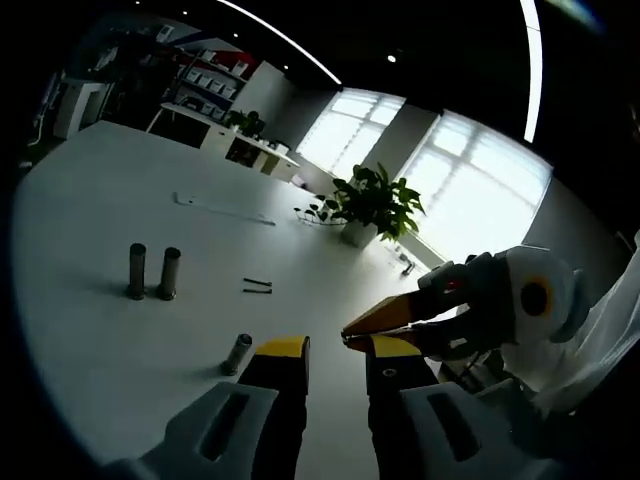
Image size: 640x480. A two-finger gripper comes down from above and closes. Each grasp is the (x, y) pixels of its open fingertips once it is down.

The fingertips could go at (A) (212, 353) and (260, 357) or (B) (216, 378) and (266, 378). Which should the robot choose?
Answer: A

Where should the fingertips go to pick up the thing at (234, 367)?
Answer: [[221, 345], [252, 364]]

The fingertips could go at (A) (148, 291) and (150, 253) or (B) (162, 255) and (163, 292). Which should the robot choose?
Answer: B

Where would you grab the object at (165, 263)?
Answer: [[152, 269], [185, 278]]

